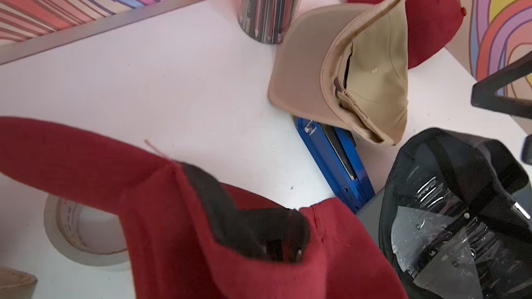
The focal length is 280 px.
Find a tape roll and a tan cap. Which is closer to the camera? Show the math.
Tape roll: pixel (85, 233), depth ≈ 26.5 cm
Tan cap: pixel (338, 82), depth ≈ 38.3 cm
Comparison: 26.5 < 38.3
Answer: tape roll
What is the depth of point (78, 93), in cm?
31.9
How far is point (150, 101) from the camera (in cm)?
34.4
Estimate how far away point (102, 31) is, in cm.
36.9
